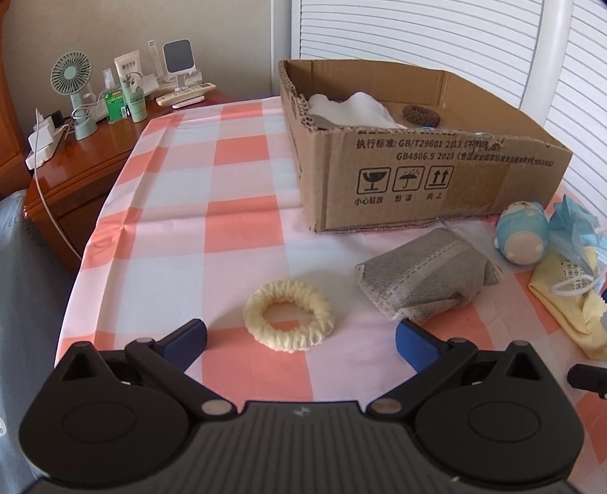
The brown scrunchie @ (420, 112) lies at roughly 311 millimetres from the camera.
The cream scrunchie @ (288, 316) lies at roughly 156 millimetres from the camera.
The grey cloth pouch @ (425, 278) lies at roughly 152 millimetres from the camera.
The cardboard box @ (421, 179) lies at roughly 173 millimetres from the camera.
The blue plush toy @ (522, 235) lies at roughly 162 millimetres from the camera.
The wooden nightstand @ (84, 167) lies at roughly 384 millimetres from the camera.
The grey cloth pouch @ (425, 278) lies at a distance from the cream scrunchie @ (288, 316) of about 79 millimetres.
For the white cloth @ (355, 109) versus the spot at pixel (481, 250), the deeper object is the white cloth @ (355, 109).
